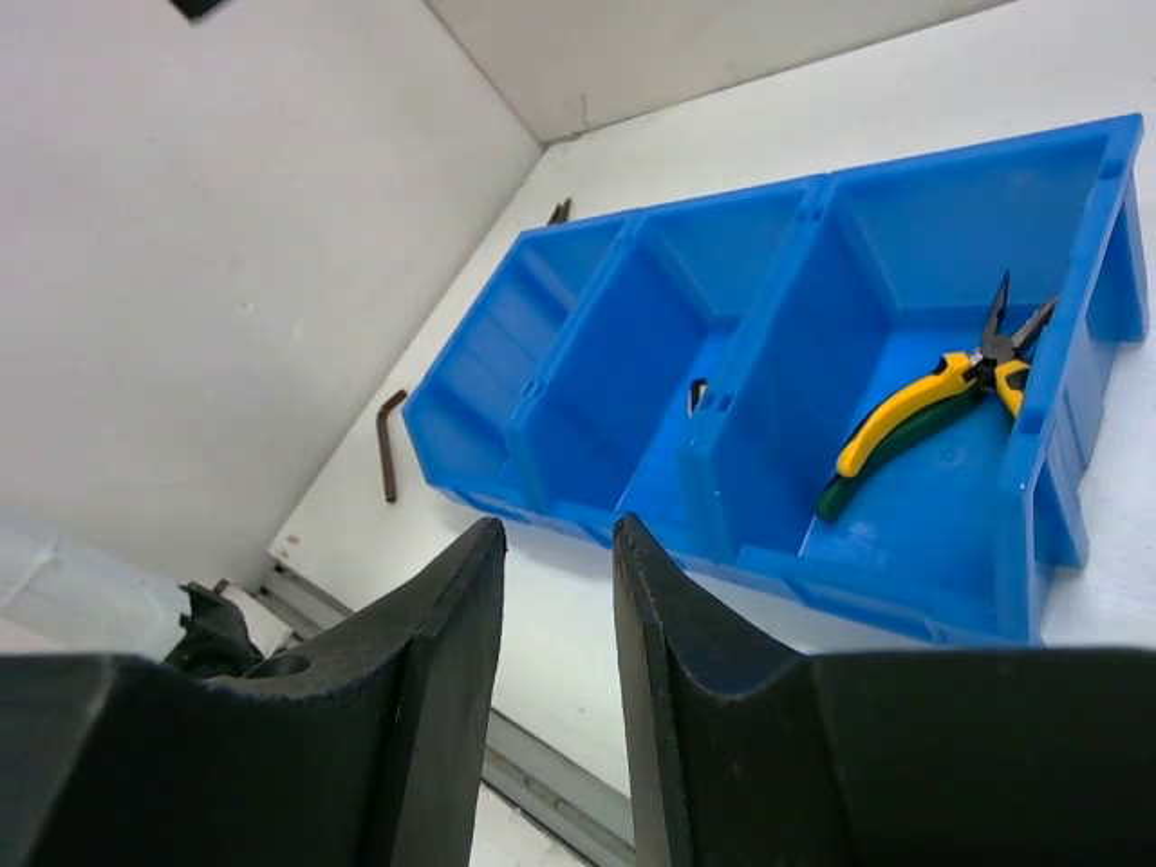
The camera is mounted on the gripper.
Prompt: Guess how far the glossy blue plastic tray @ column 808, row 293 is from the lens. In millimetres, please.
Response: 402

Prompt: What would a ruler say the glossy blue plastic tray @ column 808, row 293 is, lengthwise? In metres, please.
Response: 0.443

